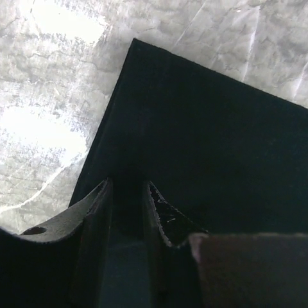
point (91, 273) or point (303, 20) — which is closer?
point (91, 273)

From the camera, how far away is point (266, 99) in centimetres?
14.4

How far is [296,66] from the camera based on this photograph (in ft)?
0.460

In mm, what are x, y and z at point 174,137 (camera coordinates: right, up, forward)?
(12, 9, 148)

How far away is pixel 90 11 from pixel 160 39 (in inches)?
1.44

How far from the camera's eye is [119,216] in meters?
0.164

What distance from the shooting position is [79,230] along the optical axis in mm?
75

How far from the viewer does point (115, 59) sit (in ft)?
0.421

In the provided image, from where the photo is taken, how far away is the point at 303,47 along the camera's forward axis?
0.449 feet

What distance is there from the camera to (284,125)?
0.495ft

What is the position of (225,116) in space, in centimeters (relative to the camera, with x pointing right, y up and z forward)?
(4.0, 2.1, 14.6)

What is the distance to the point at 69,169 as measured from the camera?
14.8 cm

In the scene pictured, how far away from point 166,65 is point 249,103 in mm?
51

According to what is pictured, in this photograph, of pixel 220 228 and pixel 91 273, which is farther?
pixel 220 228

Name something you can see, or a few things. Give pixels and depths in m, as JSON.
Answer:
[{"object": "black cloth", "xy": [221, 141], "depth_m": 0.151}]

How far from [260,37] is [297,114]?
0.162 ft

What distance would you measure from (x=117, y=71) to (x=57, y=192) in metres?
0.082

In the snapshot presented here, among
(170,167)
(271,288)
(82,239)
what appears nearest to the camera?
(271,288)
